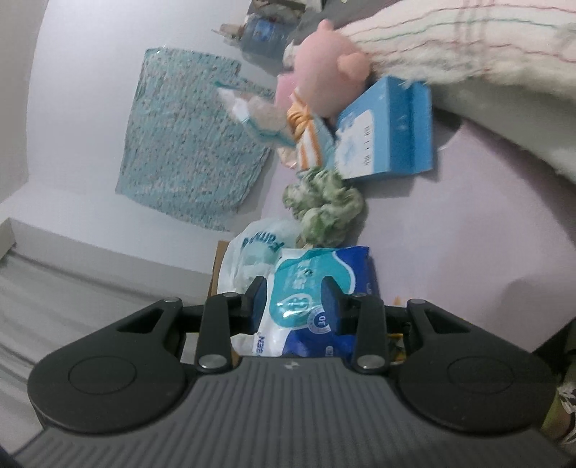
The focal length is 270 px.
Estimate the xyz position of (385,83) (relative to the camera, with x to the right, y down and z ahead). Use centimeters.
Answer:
(6.6, -9.7, 16.4)

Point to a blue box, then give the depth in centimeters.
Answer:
(388, 140), 16.4 centimeters

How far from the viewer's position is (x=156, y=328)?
0.216ft

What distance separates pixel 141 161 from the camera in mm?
1928

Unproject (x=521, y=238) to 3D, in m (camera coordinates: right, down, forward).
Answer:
(0.105, 0.009, 0.089)

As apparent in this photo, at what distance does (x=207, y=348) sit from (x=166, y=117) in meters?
2.132

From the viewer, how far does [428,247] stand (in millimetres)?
150

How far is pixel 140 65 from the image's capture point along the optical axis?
5.061 feet

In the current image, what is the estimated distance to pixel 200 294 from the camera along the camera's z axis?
1.873 m

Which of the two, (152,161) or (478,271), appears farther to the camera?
(152,161)

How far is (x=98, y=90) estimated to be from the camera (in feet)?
5.126

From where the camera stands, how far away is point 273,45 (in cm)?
140.6

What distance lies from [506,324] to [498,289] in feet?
0.058

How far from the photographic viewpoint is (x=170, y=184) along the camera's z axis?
6.743 feet

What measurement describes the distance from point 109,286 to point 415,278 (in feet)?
6.639

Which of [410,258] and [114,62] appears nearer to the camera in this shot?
[410,258]

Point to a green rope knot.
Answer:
(324,205)

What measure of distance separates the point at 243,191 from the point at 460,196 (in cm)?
206.7
